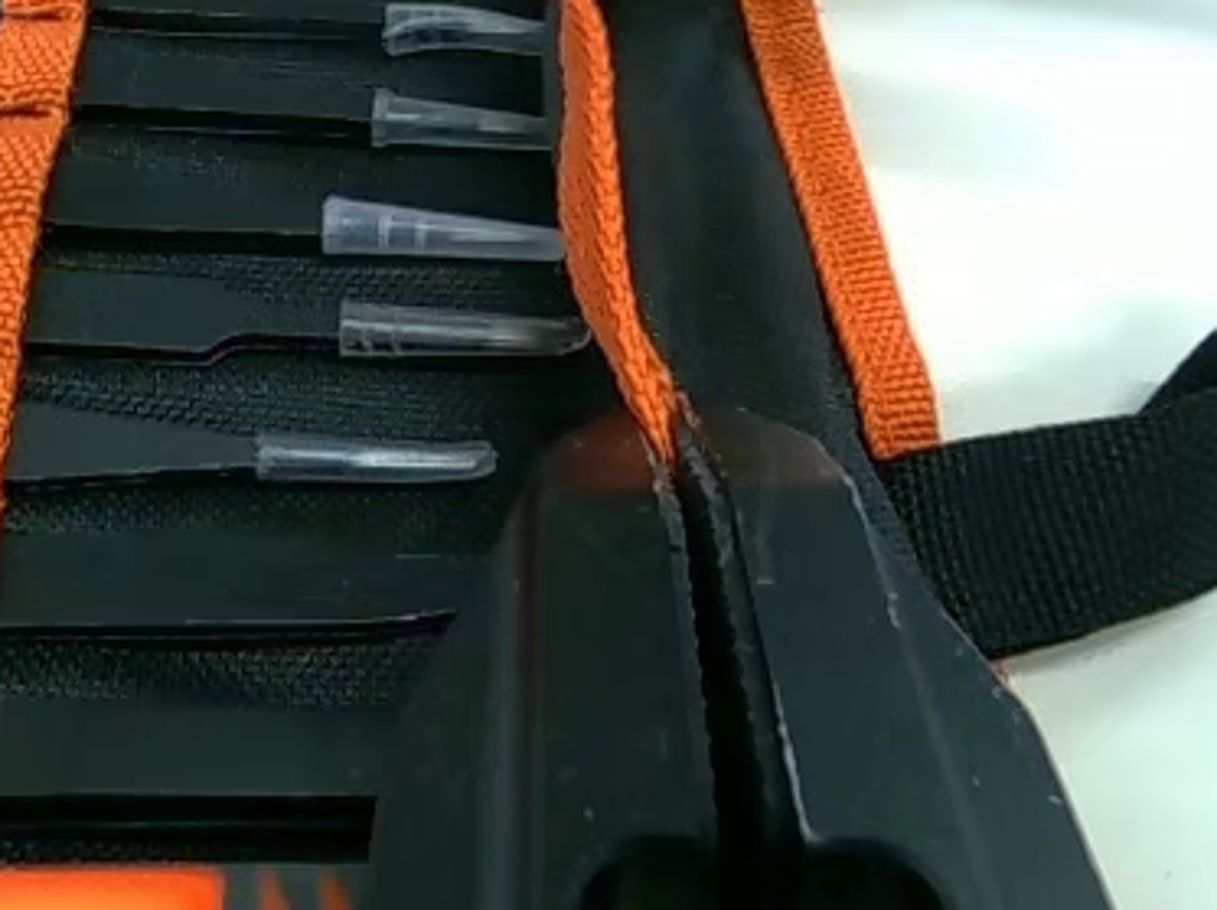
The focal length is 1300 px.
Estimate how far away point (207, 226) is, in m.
0.132
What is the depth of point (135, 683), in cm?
10.3
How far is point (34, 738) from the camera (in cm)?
9.9
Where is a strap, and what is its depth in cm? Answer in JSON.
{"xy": [1078, 530], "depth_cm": 12.0}
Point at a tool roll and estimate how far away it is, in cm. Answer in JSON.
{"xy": [70, 246], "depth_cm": 13.1}
